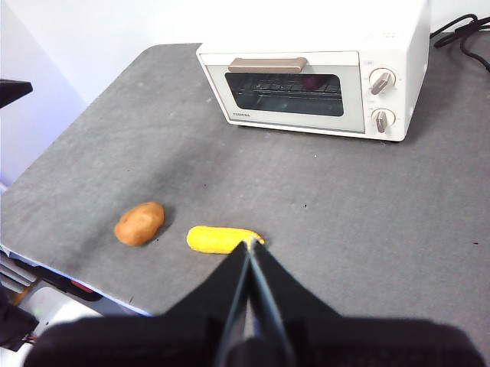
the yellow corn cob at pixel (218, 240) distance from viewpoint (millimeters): 550
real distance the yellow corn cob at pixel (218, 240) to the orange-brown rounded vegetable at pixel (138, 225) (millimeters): 157
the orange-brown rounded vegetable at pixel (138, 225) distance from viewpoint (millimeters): 607
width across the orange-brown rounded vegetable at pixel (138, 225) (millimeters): 64
